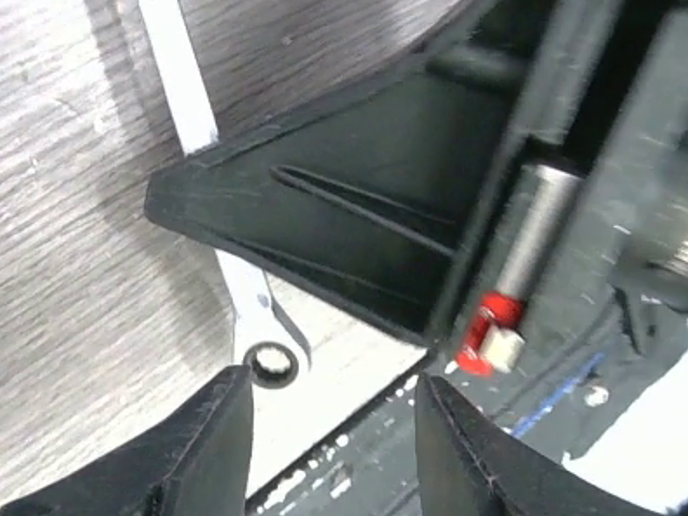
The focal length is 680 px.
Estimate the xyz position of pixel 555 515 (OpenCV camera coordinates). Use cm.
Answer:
(2.3, 2.8, 7.1)

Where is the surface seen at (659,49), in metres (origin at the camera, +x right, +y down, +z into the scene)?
(0.054, -0.036, 0.119)

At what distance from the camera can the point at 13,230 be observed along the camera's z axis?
6.80 inches

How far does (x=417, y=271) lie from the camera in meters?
0.160

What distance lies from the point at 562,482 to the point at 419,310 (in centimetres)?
7.8

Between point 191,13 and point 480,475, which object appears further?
point 191,13

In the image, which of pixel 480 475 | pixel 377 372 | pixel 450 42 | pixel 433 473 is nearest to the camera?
pixel 480 475

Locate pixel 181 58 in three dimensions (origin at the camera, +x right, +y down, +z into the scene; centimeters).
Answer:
(-4.0, -4.8, 16.9)

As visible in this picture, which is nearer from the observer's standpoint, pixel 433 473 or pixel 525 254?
pixel 433 473

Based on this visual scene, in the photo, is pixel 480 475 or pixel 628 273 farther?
pixel 628 273

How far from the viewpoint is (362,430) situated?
0.818 ft

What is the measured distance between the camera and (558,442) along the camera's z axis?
1.021 feet

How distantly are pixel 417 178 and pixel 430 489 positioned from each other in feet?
0.227

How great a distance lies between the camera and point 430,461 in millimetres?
119

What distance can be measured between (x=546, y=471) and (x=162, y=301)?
13.6cm

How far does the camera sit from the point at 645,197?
5.40 inches

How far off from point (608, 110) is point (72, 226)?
0.133 m

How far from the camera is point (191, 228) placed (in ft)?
0.558

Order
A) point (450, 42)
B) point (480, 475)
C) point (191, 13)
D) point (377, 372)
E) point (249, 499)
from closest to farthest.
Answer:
point (480, 475), point (450, 42), point (191, 13), point (249, 499), point (377, 372)

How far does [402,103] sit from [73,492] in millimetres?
104

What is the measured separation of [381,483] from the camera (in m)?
0.260

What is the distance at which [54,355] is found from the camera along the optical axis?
184 mm

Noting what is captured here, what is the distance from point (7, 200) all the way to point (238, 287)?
2.43 inches
